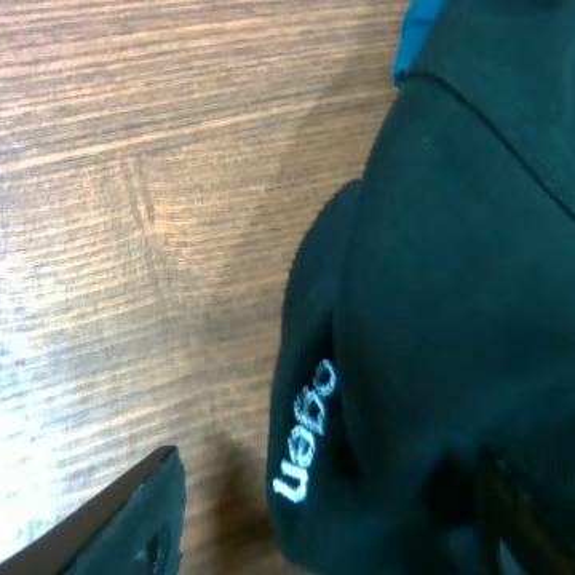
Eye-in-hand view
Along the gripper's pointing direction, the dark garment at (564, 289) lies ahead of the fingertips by 0.031 metres.
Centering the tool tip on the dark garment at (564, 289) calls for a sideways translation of 0.051 metres right.
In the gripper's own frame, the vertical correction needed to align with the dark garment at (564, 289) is 0.022 metres up.
